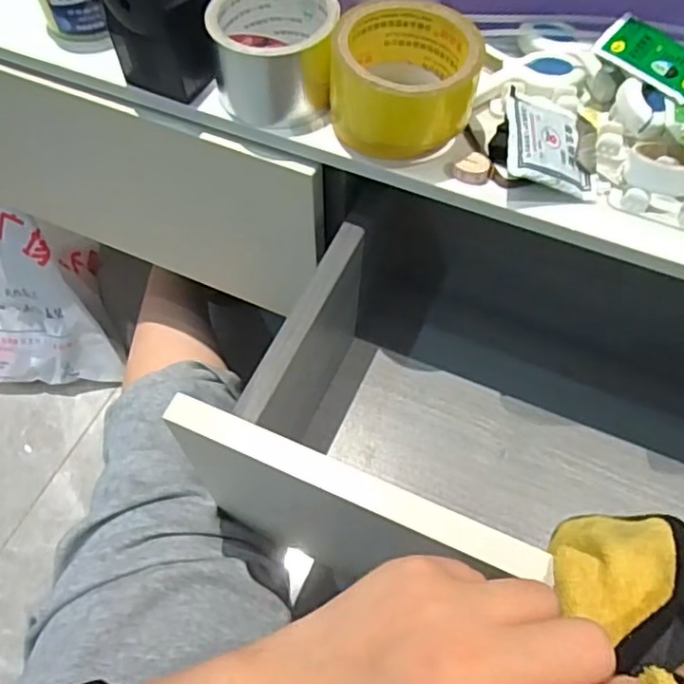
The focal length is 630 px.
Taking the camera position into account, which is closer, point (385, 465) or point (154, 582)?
point (154, 582)

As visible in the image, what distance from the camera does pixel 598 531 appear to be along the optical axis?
1.150 feet

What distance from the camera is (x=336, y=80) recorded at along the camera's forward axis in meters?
0.410

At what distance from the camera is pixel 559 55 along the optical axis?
47.0 centimetres

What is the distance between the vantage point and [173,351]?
69.0 centimetres

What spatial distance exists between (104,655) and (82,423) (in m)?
0.479

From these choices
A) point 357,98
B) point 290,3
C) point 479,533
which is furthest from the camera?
point 290,3

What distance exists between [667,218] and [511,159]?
0.109m

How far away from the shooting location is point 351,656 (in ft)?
0.683

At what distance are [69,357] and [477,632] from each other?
2.407 feet

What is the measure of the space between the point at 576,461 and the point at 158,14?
0.465m

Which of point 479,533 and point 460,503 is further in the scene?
point 460,503

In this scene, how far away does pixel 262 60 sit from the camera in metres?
0.422

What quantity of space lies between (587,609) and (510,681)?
128 mm

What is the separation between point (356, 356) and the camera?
58.1cm

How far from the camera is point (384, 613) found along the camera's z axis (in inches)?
8.35

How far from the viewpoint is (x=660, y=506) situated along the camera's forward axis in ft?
1.704

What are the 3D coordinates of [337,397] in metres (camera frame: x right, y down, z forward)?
(-0.004, 0.049, 0.562)

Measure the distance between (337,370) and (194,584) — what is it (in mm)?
215

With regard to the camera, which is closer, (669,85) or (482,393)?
(669,85)

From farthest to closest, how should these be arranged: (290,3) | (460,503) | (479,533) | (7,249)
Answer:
1. (7,249)
2. (460,503)
3. (290,3)
4. (479,533)

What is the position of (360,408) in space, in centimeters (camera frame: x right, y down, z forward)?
(1.6, 5.9, 55.6)

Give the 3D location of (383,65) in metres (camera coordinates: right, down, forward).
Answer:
(0.030, -0.198, 0.446)
